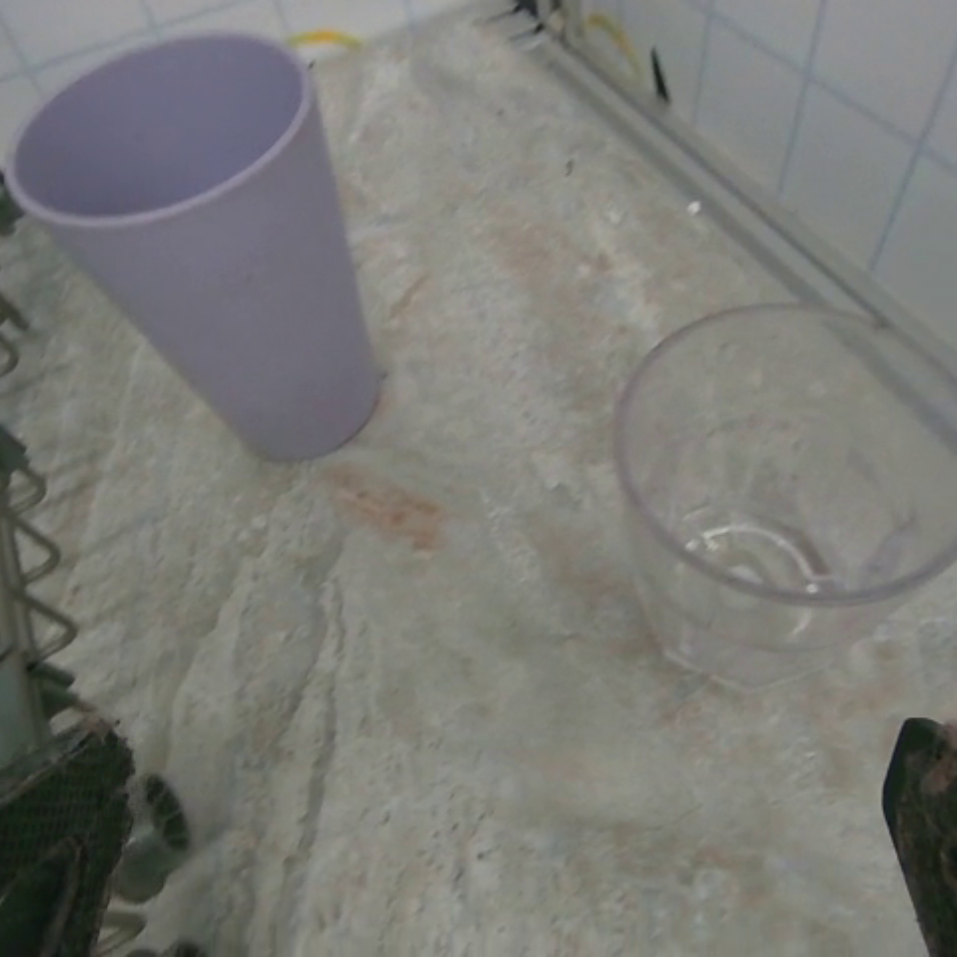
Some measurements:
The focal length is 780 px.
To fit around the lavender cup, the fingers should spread 77 millimetres.
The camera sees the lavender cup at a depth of 200 millimetres.
